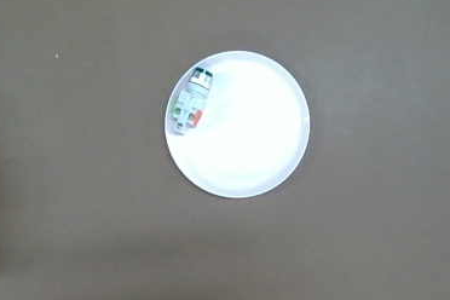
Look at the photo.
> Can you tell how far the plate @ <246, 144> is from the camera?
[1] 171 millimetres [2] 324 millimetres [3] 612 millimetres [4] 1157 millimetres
3
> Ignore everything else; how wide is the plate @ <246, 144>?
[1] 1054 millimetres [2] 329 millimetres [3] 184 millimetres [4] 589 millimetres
3
